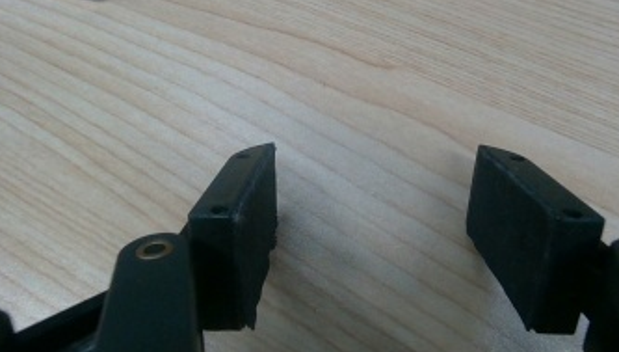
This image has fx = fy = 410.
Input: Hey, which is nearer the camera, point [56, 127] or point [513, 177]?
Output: Point [513, 177] is closer to the camera.
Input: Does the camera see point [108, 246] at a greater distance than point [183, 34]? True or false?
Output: False
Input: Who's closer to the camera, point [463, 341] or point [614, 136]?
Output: Pretty sure it's point [463, 341].
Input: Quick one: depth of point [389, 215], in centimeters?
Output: Maybe 10.9 centimeters.
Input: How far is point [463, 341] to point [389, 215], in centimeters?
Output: Just about 3.5 centimeters.
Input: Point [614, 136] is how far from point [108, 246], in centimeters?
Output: Looks like 14.8 centimeters.
